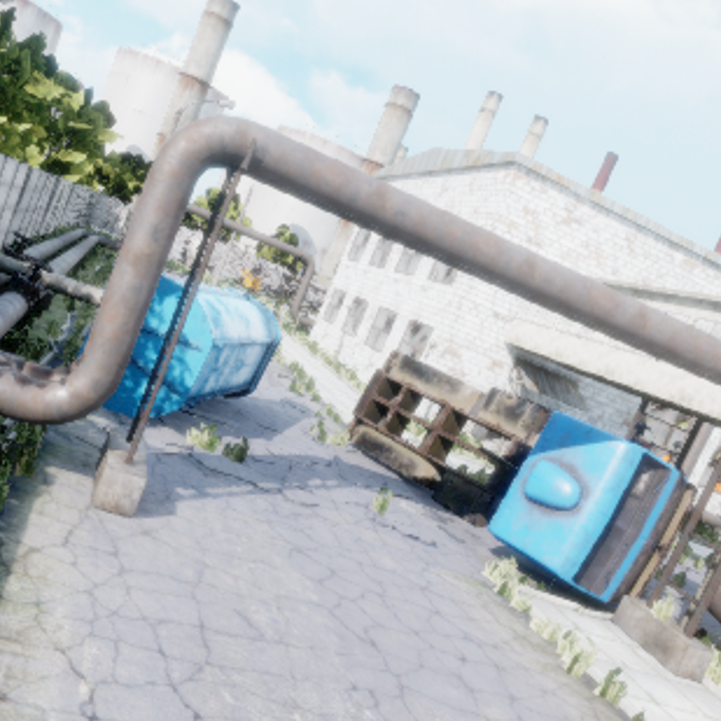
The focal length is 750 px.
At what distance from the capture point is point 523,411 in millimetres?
17835

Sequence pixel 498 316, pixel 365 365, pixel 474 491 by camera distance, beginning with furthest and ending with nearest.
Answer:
pixel 365 365 > pixel 498 316 > pixel 474 491

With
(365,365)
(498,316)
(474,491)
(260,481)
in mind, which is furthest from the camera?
(365,365)

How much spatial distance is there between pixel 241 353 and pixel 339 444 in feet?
14.6

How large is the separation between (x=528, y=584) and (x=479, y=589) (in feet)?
4.90

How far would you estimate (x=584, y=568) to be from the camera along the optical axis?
48.6ft

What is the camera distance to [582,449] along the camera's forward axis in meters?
14.4

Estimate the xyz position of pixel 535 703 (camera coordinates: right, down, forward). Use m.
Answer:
(2.17, 4.34, 9.43)

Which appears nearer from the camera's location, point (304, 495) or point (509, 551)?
point (304, 495)

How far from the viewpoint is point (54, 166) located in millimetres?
45473

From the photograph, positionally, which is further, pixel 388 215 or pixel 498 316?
pixel 498 316

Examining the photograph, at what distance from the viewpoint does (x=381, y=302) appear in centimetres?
3860

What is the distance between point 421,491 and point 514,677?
29.2 feet

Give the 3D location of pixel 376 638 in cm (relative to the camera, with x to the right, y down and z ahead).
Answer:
(18, 351, 931)

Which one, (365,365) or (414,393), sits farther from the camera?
(365,365)

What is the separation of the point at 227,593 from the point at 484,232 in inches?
232

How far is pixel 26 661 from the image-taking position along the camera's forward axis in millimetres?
5944

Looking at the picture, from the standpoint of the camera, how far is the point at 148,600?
7766 mm

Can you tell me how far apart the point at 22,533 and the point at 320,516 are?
6111 mm

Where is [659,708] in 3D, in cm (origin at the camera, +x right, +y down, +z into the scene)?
(433, 511, 1110)

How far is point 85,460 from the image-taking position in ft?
36.1

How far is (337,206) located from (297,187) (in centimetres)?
59

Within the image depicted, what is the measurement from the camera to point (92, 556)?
818cm
